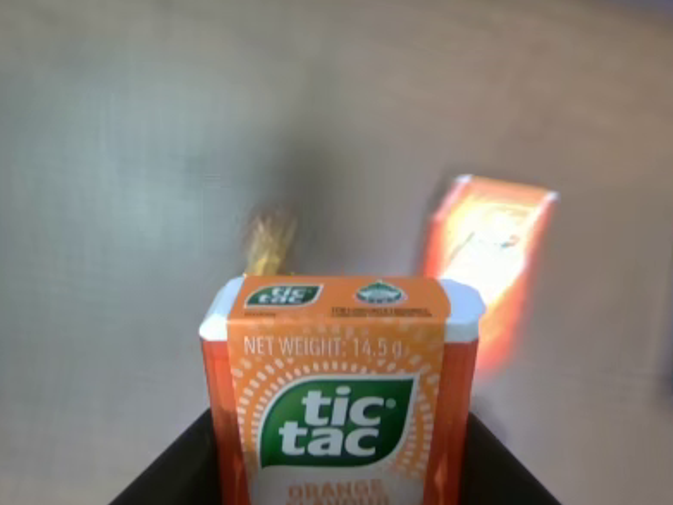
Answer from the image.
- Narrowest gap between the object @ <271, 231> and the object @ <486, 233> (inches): 1.8
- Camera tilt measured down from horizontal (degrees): 80
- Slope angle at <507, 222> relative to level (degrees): 0
